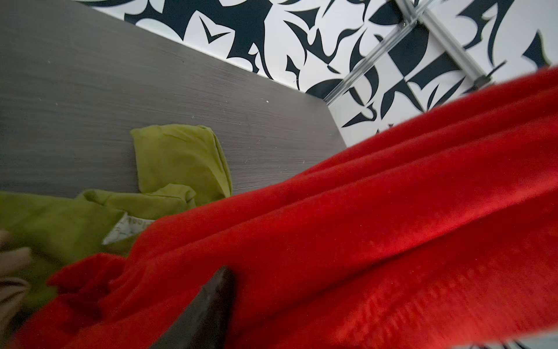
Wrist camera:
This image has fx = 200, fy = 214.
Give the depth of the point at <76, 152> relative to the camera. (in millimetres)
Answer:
It's roughly 262 millimetres from the lens.
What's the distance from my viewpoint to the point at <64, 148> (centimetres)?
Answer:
Approximately 25.6 centimetres.
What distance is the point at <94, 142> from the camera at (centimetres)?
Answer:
Approximately 27.9 centimetres.
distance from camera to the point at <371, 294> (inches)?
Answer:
Close to 2.6 inches.
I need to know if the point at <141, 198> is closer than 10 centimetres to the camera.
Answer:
no
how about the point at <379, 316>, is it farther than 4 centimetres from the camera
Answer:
yes
